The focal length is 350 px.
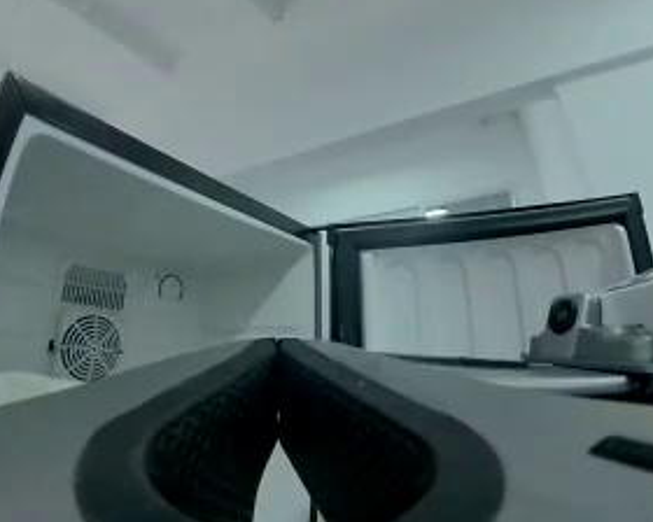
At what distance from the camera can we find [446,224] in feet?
1.59

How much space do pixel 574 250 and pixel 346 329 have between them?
1.124 feet

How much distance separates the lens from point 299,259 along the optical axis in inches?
20.27

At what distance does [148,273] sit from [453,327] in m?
0.47

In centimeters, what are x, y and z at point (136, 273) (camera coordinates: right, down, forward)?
(-30.5, 3.1, 52.9)

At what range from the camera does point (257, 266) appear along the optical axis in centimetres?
53.6

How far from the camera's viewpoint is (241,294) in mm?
558

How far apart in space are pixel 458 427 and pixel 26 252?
529 millimetres

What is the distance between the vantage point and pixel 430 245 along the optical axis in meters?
0.49

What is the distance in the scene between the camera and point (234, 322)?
564mm

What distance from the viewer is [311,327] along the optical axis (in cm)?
50.3

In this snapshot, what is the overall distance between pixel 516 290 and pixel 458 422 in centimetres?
47.1

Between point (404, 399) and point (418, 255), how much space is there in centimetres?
43.1

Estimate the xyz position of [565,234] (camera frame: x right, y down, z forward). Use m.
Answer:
(0.344, -0.024, 0.474)

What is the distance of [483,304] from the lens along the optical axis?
18.94 inches

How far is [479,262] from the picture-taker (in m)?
0.48

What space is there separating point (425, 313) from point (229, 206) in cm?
29.5

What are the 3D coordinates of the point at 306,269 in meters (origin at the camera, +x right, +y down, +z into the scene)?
(-0.028, 0.012, 0.512)
